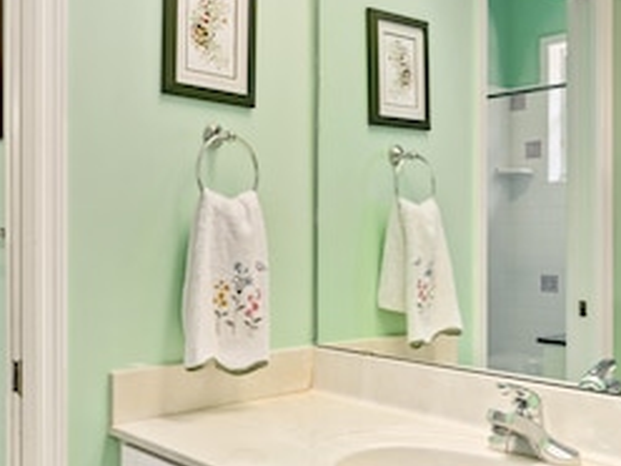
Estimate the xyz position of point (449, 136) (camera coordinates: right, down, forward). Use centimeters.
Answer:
(31, -22, 176)

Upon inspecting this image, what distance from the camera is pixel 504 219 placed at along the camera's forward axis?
64.6 inches

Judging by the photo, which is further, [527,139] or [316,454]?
[527,139]

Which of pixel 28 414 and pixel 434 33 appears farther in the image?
pixel 434 33

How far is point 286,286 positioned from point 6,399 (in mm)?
704

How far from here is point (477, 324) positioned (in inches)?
65.6

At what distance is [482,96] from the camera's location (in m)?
1.68

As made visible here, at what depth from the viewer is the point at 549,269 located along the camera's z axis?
156cm

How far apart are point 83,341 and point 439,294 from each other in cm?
81

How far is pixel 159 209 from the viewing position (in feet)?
5.15

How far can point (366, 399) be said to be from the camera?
1.75 metres

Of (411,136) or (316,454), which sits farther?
(411,136)

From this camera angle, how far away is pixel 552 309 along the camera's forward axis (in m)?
1.54

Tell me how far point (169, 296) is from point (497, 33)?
899 millimetres

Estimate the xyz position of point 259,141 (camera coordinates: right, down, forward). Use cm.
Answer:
(-13, -22, 177)

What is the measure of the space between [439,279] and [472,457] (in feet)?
1.59

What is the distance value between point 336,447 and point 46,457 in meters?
0.57

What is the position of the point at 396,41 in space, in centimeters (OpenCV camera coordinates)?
(20, -46, 184)

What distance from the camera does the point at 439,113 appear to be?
1.77m

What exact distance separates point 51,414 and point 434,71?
1143 millimetres

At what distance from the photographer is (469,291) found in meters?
1.70
